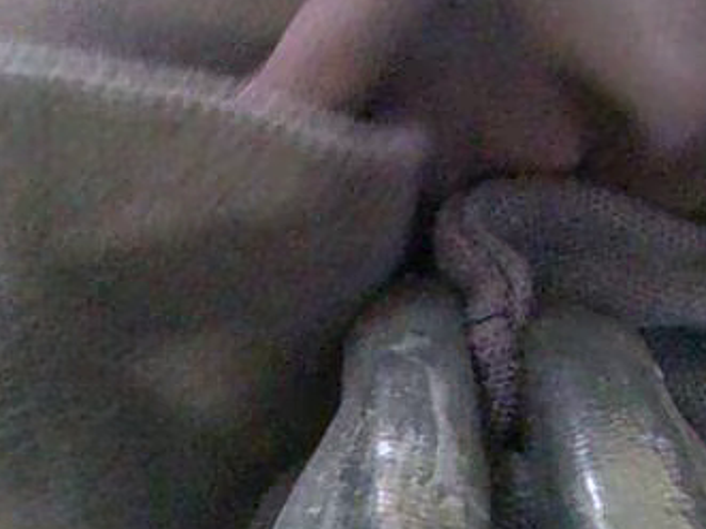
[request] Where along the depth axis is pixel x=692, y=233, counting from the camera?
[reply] 8.8 centimetres
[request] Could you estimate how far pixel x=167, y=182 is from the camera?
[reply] 7.0 centimetres
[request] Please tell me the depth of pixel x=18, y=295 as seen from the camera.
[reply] 6.8 centimetres
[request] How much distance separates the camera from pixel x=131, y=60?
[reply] 8.2 centimetres
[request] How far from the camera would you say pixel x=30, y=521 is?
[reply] 7.4 centimetres
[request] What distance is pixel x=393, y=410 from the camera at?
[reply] 6.5 centimetres
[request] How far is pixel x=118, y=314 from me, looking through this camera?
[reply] 7.3 centimetres
